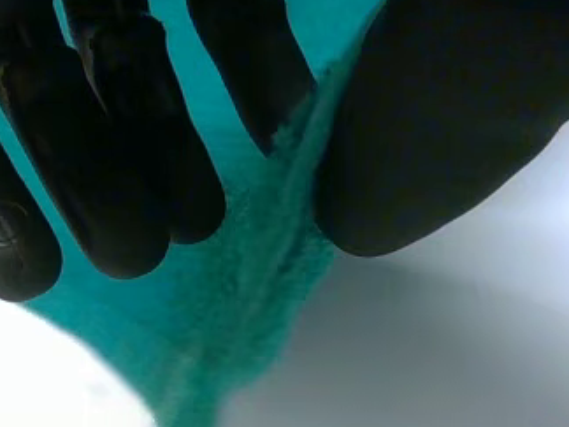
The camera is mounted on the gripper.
What depth does the camera see the spot at 250,420 at? (in inches) Digits only.
Answer:
7.9
Answer this for the image: the spot at 83,420 closer to the camera than the spot at 418,398? Return a boolean.
Answer:
False
Of the spot at 127,352 and the spot at 506,294, which sits deeper in the scene?
Answer:
spot at 127,352
How far off is the spot at 316,378 from whoever took this picture? (in inches) Digits only.
Answer:
7.9
